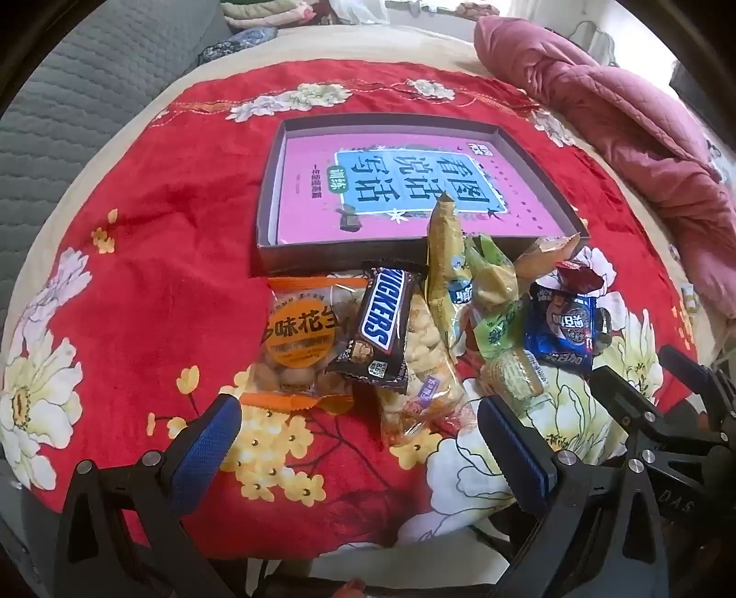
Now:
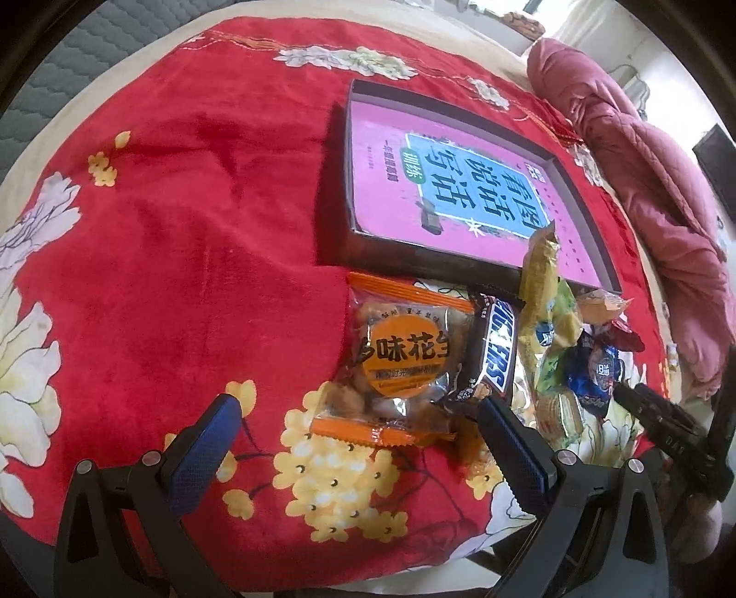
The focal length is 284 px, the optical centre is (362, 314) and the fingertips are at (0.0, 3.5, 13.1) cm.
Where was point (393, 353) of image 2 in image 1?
[287, 330]
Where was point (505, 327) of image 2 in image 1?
[391, 291]
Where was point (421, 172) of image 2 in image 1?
[345, 183]
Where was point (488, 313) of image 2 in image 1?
[375, 282]
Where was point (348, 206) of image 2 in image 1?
[258, 229]
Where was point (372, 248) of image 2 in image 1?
[285, 255]
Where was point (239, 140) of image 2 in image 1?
[196, 199]
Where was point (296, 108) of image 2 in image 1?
[238, 160]
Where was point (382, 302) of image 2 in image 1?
[286, 294]
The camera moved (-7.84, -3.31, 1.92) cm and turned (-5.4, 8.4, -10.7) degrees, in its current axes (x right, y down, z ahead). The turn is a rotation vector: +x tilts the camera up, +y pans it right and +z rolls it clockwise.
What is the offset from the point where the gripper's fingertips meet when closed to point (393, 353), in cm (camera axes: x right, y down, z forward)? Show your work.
Match in image 1: (287, 330)
Lens distortion: small
With the camera's turn undone = (287, 330) rotated by (5.4, -8.4, 10.7) degrees = (241, 284)
Parallax in x = 241 - 393 = -152 px
Pixels from centre = 241 - 362 = -121 px
Depth = (focal length * move right - pixels from centre * move ahead) / parallax = (284 * (-7.84) - (-121) * 1.92) / (-152) = (-2226.56 - (-232.32)) / (-152) = -1994.24 / (-152) = 13.1 cm
Right of the camera = (x - centre x) * depth / focal length = (393 - 362) * 13.1 / 284 = 1.4 cm
Down from the camera = (y - centre y) * depth / focal length = (353 - 314) * 13.1 / 284 = 1.8 cm
Offset = (right, down, depth) - fingertips = (1.4, 1.8, 13.1) - (0.0, 3.5, 13.1) = (1.4, -1.7, 0.0) cm
Between the fingers? maybe
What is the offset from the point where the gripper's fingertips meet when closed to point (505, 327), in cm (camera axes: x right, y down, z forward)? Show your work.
Match in image 1: (391, 291)
Lens distortion: too large to triangulate
Estimated depth ≈ 13.6 cm
Right of the camera ≈ 7.5 cm
Down from the camera ≈ 0.6 cm
Offset = (right, down, depth) - fingertips = (7.5, 0.6, 13.6) - (0.0, 3.5, 13.1) = (7.5, -2.9, 0.5) cm
Between the fingers? no
